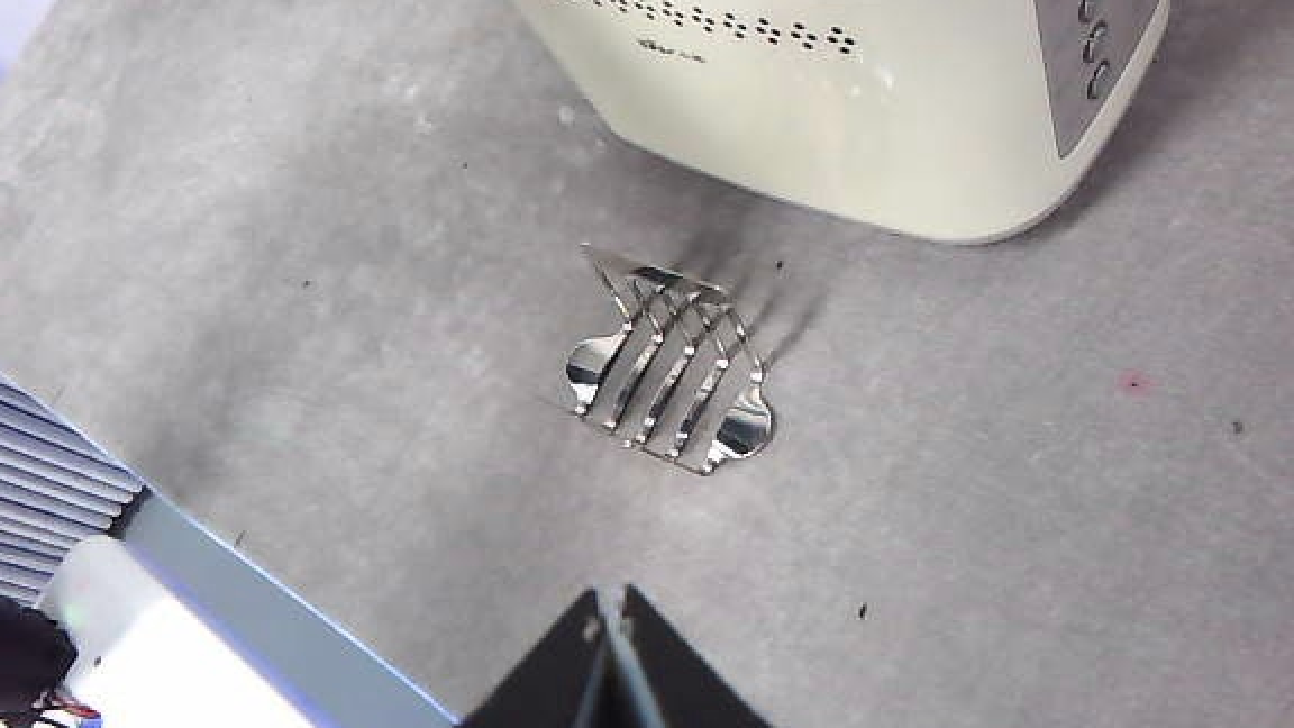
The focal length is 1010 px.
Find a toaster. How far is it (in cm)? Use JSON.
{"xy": [863, 86], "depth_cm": 33.5}
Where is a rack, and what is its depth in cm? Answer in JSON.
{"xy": [666, 365], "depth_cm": 47.7}
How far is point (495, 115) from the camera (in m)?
0.589
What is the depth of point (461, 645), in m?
0.477
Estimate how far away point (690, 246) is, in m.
0.497
